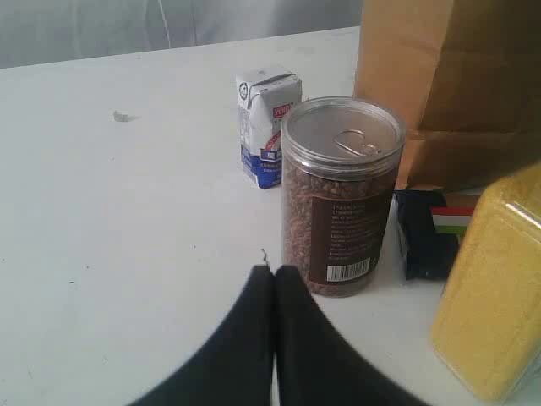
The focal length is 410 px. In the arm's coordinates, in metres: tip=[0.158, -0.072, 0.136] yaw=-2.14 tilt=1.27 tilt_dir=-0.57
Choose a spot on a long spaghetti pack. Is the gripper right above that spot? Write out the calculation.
Long spaghetti pack: at (427, 241)
Going straight down, the gripper lands: below the image
Offset right in the image ≈ 0.116 m
Offset up in the image ≈ 0.145 m
Image right, in the arm's axes = (cos(yaw), sin(yaw)) = (cos(-2.14), sin(-2.14)) = (-0.539, -0.842)
Image up, in the arm's axes = (-sin(yaw), cos(yaw)) = (0.842, -0.539)
Move = offset right · image right + offset up · image up = 0.116 · (-0.539, -0.842) + 0.145 · (0.842, -0.539) = (0.060, -0.176) m
New position = tip + move = (0.158, -0.072) + (0.060, -0.176) = (0.218, -0.248) m
Distance to move = √(0.060² + (-0.176)²) = 0.186 m
Lined up (within 0.02 m)? 0.186 ≥ 0.02, so no
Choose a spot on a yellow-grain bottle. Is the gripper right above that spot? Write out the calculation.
Yellow-grain bottle: at (494, 288)
Going straight down, the gripper lands: below the image
Offset right in the image ≈ 0.109 m
Offset up in the image ≈ 0.056 m
Image right, in the arm's axes = (cos(yaw), sin(yaw)) = (cos(-2.14), sin(-2.14)) = (-0.539, -0.842)
Image up, in the arm's axes = (-sin(yaw), cos(yaw)) = (0.842, -0.539)
Move = offset right · image right + offset up · image up = 0.109 · (-0.539, -0.842) + 0.056 · (0.842, -0.539) = (-0.012, -0.122) m
New position = tip + move = (0.158, -0.072) + (-0.012, -0.122) = (0.146, -0.194) m
Distance to move = √((-0.012)² + (-0.122)²) = 0.123 m
Lined up (within 0.02 m)? 0.123 ≥ 0.02, so no
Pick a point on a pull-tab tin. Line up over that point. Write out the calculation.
Pull-tab tin: at (342, 199)
Going straight down, the gripper lands: below the image
Offset right in the image ≈ 0.041 m
Offset up in the image ≈ 0.110 m
Image right, in the arm's axes = (cos(yaw), sin(yaw)) = (cos(-2.14), sin(-2.14)) = (-0.539, -0.842)
Image up, in the arm's axes = (-sin(yaw), cos(yaw)) = (0.842, -0.539)
Move = offset right · image right + offset up · image up = 0.041 · (-0.539, -0.842) + 0.110 · (0.842, -0.539) = (0.071, -0.094) m
New position = tip + move = (0.158, -0.072) + (0.071, -0.094) = (0.229, -0.166) m
Distance to move = √(0.071² + (-0.094)²) = 0.118 m
Already lined up (within 0.02 m)? 0.118 ≥ 0.02, so no
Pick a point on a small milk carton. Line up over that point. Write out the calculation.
Small milk carton: at (266, 123)
Going straight down, the gripper lands: below the image
Offset right in the image ≈ -0.004 m
Offset up in the image ≈ 0.235 m
Image right, in the arm's axes = (cos(yaw), sin(yaw)) = (cos(-2.14), sin(-2.14)) = (-0.539, -0.842)
Image up, in the arm's axes = (-sin(yaw), cos(yaw)) = (0.842, -0.539)
Move = offset right · image right + offset up · image up = -0.004 · (-0.539, -0.842) + 0.235 · (0.842, -0.539) = (0.200, -0.123) m
New position = tip + move = (0.158, -0.072) + (0.200, -0.123) = (0.358, -0.195) m
Distance to move = √(0.200² + (-0.123)²) = 0.235 m
Already lined up (within 0.02 m)? 0.235 ≥ 0.02, so no
